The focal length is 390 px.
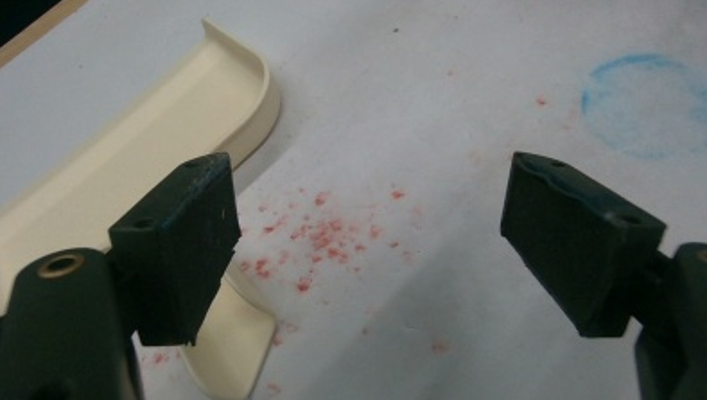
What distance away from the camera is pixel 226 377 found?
13.4 centimetres

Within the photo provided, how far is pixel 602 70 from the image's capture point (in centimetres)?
15.6

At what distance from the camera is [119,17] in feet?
0.961

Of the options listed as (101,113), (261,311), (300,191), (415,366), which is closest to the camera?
(415,366)

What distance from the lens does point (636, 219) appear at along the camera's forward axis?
0.072 meters

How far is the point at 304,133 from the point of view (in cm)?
18.4

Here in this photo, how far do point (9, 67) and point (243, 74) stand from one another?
23.1 centimetres

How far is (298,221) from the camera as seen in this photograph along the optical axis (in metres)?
0.162

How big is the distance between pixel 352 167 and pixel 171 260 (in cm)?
10.3

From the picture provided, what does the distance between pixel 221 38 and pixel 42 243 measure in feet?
0.469

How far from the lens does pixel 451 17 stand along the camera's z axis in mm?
195

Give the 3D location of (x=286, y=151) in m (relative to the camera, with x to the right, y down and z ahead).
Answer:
(-0.031, -0.023, 0.182)

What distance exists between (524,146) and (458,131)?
0.026 m

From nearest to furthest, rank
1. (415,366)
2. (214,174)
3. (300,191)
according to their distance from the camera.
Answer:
1. (214,174)
2. (415,366)
3. (300,191)

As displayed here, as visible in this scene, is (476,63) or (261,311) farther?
(476,63)

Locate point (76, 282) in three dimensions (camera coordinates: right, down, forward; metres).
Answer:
(-0.047, 0.014, 0.066)

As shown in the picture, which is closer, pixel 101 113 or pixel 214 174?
pixel 214 174

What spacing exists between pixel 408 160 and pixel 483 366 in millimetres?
82

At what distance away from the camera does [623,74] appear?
0.503 ft

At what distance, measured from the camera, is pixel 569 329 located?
0.384 ft

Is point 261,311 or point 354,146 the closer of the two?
point 261,311

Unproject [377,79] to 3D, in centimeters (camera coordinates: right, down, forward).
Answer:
(1.2, -5.8, 18.8)

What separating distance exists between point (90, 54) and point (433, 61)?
248 millimetres
